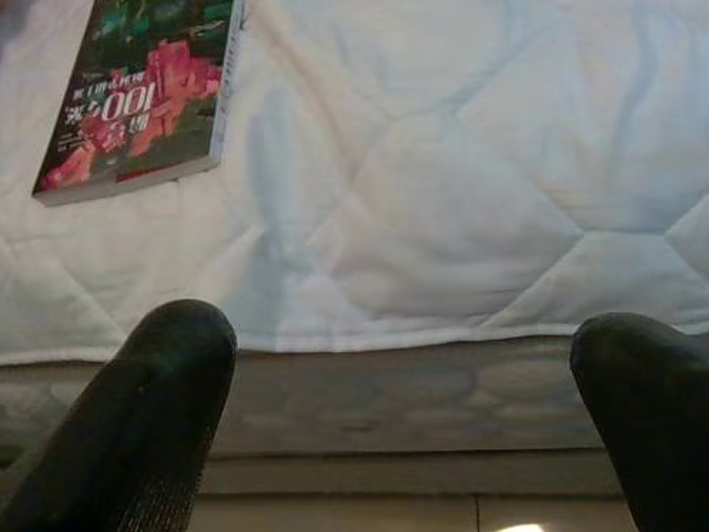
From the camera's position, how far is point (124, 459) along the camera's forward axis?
0.061 metres

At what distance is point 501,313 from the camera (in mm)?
312

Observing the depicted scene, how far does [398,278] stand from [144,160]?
18.1cm

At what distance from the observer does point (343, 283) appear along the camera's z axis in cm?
32.7

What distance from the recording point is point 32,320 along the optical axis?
1.321 feet

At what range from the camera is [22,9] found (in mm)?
538

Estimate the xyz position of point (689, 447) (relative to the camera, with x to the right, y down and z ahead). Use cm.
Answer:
(4.1, 2.2, 6.9)

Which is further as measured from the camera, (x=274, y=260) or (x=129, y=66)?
(x=129, y=66)

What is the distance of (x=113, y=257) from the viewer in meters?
0.369

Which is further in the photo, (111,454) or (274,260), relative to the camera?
(274,260)

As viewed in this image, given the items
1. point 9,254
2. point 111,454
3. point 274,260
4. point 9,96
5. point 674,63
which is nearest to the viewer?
point 111,454

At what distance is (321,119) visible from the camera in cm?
34.4

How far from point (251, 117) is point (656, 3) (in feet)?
0.746

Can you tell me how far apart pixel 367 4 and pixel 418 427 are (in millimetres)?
310

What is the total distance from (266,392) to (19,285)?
186mm

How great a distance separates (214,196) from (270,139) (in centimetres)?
4.8

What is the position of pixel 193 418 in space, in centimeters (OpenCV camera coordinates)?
(-2.3, 2.2, 8.3)

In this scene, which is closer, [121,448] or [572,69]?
[121,448]

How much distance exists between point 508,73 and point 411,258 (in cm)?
11.0

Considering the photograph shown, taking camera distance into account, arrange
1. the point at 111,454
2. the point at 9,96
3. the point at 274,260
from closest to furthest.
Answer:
the point at 111,454 < the point at 274,260 < the point at 9,96

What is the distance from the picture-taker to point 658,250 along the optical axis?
279 mm

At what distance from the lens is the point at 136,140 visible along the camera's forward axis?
0.382 meters

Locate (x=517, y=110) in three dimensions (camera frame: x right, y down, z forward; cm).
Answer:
(8.3, -7.9, 30.0)
